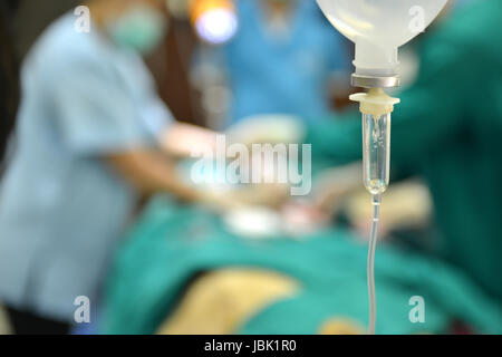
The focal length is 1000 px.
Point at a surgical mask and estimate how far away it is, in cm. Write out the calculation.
Pixel: (138, 29)
Endpoints: (109, 35), (167, 25)
Size in pixels = sqrt((167 - 109)**2 + (35 - 25)**2) = 59 px
True size ~ 14.0 cm
Depth = focal length * true size / size in pixels = 1000 * 14.0 / 59 = 237.3 cm
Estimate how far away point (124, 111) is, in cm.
243.2
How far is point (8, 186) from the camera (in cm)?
239.9
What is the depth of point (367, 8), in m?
1.116
